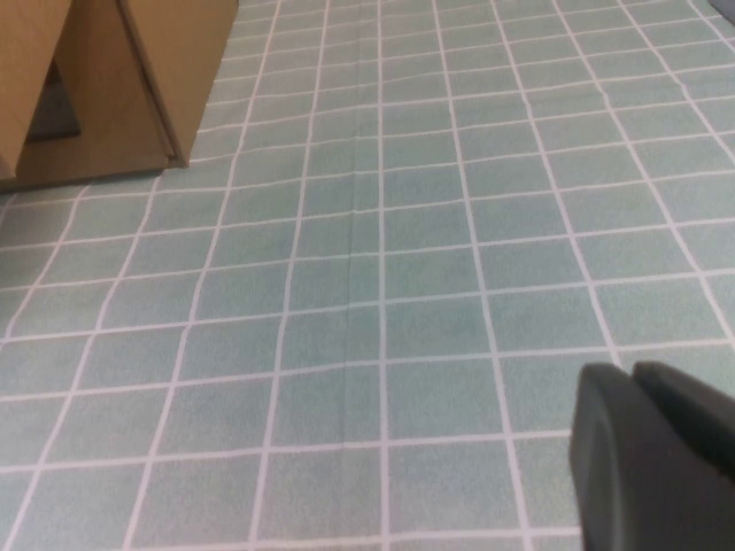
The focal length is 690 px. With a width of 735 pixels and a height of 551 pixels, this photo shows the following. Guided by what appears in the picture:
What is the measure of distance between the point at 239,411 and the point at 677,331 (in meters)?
0.188

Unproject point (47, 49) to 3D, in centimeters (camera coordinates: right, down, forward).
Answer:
(-13.9, -10.5, 31.3)

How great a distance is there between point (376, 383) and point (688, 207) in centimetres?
19.6

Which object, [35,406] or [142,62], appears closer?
[35,406]

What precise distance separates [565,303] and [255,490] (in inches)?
6.30

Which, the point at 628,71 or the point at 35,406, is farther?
the point at 628,71

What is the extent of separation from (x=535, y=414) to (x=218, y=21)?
0.449m

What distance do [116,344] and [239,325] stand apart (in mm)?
58

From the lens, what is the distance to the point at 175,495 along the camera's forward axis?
26.2cm

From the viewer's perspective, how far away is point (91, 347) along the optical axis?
0.329 m

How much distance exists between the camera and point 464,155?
425 mm

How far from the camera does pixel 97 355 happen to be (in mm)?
324

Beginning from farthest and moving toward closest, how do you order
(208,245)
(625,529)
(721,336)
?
1. (208,245)
2. (721,336)
3. (625,529)

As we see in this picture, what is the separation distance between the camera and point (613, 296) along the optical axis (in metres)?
0.318

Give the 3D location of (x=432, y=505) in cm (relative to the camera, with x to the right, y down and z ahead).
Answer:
(2.6, 7.9, 24.8)

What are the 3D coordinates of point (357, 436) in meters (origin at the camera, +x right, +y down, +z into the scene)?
(0.000, 0.061, 0.273)

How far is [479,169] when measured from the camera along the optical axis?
411 mm

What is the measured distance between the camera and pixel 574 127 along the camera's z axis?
0.436m

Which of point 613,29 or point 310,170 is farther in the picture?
point 613,29

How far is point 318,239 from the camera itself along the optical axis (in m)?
0.375

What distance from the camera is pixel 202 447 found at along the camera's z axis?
27.8 cm

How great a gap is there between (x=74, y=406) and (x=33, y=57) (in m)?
0.152

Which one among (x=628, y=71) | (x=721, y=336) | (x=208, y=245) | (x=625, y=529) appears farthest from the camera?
(x=628, y=71)
